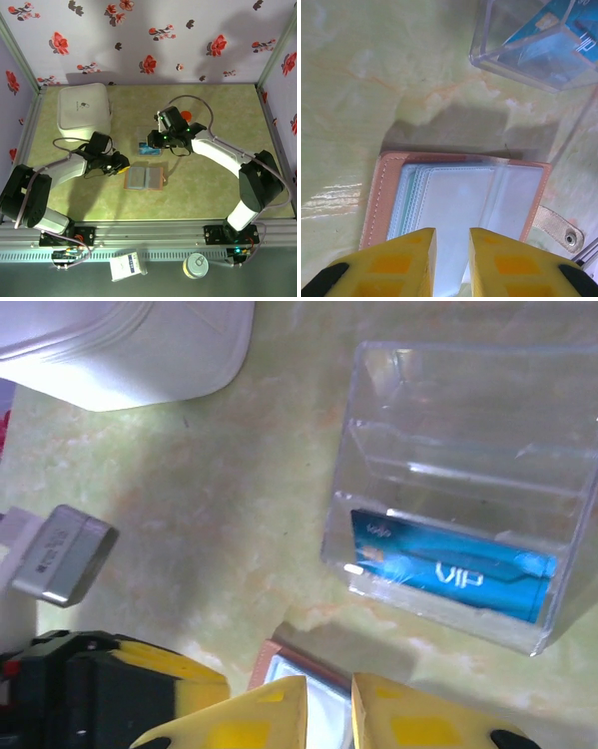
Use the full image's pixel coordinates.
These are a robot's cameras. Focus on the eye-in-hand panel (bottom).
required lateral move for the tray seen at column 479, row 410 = Right
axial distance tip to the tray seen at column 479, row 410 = 0.146 meters
